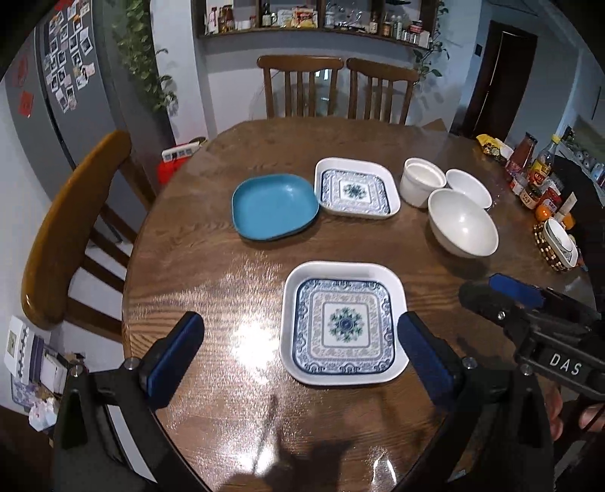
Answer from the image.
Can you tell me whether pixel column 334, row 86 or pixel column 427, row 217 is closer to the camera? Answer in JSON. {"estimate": "pixel column 427, row 217"}
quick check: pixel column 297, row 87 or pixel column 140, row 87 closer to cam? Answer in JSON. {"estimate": "pixel column 140, row 87"}
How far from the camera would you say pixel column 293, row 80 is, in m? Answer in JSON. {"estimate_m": 1.019}
